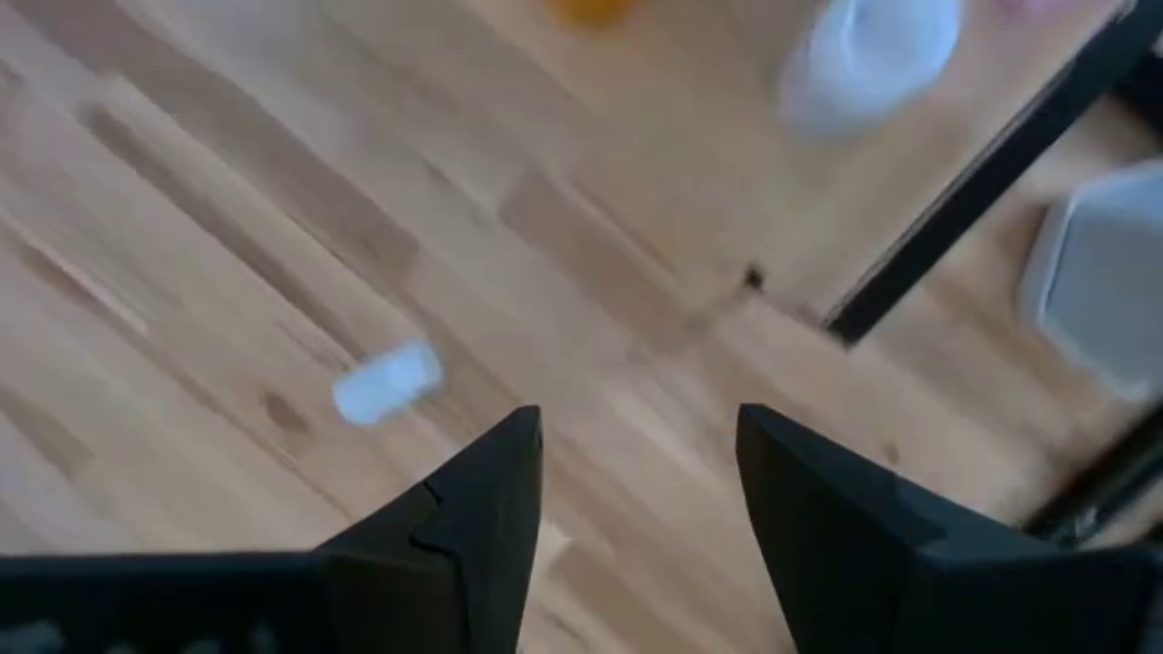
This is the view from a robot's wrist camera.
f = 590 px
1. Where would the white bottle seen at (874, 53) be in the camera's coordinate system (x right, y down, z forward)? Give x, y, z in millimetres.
(72, -70, 149)
